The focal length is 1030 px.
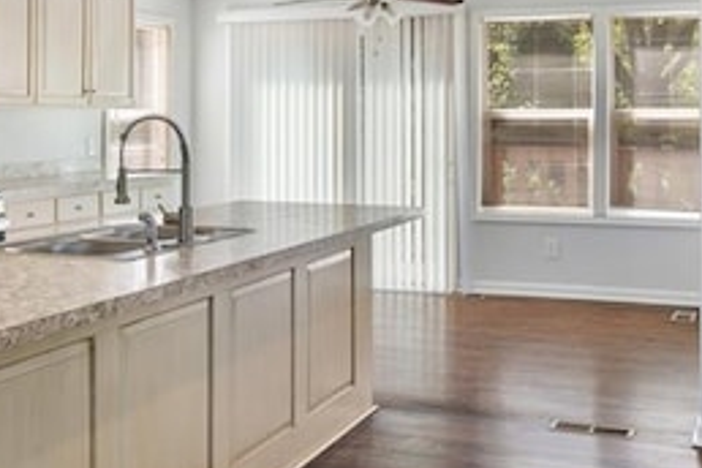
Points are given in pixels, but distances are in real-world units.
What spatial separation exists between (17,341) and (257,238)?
1.50 m

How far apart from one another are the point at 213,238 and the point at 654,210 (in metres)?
4.35

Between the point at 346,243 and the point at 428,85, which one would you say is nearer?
the point at 346,243

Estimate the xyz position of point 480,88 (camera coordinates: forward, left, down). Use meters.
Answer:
(7.45, -0.95, -1.07)

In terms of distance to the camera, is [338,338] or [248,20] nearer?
[338,338]

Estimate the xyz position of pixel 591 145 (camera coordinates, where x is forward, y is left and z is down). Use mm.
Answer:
(7223, -1702, -633)

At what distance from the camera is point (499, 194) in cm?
754

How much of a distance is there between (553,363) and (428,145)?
2508 mm

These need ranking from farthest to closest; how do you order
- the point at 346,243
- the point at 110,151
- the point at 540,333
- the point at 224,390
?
the point at 110,151, the point at 540,333, the point at 346,243, the point at 224,390

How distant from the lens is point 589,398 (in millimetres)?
4807

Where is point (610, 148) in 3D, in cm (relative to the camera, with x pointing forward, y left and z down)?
(717, -182, -61)

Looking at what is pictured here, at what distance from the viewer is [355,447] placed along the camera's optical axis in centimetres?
415

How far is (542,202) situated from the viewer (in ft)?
24.4

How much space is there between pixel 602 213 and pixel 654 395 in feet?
8.28

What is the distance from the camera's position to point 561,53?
725 cm

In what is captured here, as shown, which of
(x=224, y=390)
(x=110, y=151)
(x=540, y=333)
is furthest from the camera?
(x=110, y=151)

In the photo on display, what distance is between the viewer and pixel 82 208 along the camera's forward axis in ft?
19.8

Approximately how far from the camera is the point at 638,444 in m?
4.16

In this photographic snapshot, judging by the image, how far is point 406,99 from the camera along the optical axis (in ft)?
24.8

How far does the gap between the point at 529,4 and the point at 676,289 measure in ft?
7.30

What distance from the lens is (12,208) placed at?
18.0 ft

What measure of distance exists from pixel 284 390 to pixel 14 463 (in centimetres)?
148

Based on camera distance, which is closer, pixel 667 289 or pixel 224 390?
pixel 224 390
